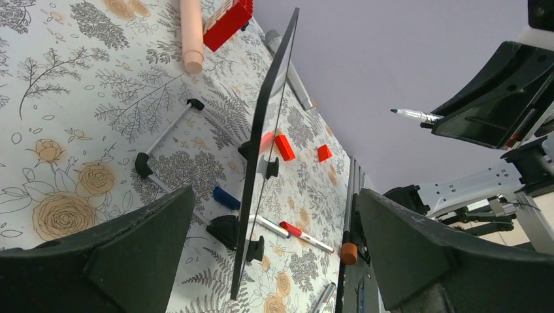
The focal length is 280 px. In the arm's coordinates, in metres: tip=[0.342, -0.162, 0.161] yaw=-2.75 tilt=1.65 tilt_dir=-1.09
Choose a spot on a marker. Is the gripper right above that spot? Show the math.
Marker: pixel (426, 117)
Where the gripper would land: (128, 277)
Gap right in the image: about 0.134 m
Gap up in the image: about 0.139 m
Image right, in the arm's axes = (cos(yaw), sin(yaw)) = (cos(-2.75), sin(-2.75)) = (-0.924, -0.382)
Image up, in the arm's axes = (-sin(yaw), cos(yaw)) = (0.382, -0.924)
Move = gap right * image right + gap up * image up = 0.134 * (-0.924, -0.382) + 0.139 * (0.382, -0.924) = (-0.071, -0.180) m
Goal = tip + move = (0.342, -0.162) + (-0.071, -0.180) = (0.271, -0.342) m
Distance to move = sqrt((-0.071)^2 + (-0.180)^2) = 0.193 m
Lined up (within 0.02 m)? 0.193 >= 0.02, so no
